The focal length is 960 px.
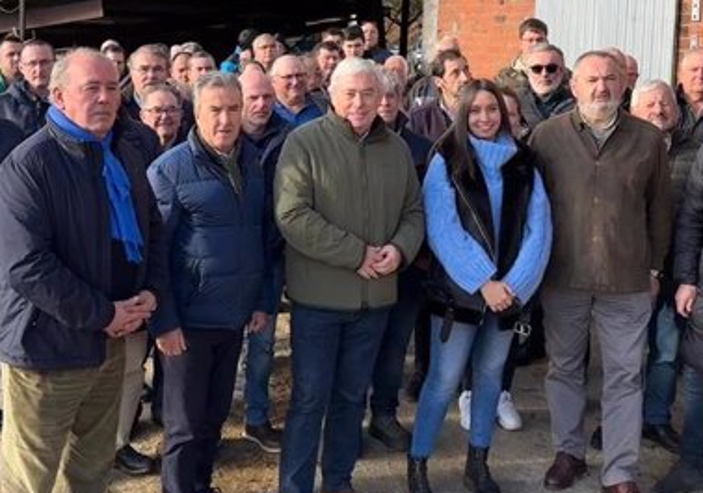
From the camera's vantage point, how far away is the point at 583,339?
428 cm

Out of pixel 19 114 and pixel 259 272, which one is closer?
pixel 259 272

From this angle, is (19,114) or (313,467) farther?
(19,114)

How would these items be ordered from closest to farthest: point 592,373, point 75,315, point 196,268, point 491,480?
1. point 75,315
2. point 196,268
3. point 491,480
4. point 592,373

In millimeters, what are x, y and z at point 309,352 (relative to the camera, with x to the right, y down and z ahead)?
(-163, 404, 3696)

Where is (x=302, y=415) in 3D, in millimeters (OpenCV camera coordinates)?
(-194, 654, 3753)

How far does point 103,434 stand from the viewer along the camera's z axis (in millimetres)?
3377

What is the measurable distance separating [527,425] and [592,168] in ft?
5.36

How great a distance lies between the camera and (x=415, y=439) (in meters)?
4.17

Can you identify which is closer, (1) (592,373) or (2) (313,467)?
(2) (313,467)

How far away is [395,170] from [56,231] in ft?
4.39

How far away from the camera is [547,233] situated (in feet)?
13.1

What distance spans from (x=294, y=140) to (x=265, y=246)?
0.45 metres

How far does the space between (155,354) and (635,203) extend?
251 centimetres

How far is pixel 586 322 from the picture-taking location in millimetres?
4233

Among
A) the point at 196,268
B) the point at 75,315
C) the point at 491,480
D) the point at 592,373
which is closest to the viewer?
the point at 75,315

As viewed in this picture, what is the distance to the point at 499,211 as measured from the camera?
156 inches

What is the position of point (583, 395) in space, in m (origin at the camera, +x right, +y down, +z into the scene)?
(1.03, 0.66, 4.41)

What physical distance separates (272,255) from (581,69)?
1.48 metres

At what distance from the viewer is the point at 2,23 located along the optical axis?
9.28 metres

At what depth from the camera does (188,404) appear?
3635mm

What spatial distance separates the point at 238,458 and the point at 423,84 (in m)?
2.84

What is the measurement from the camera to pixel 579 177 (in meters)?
4.01
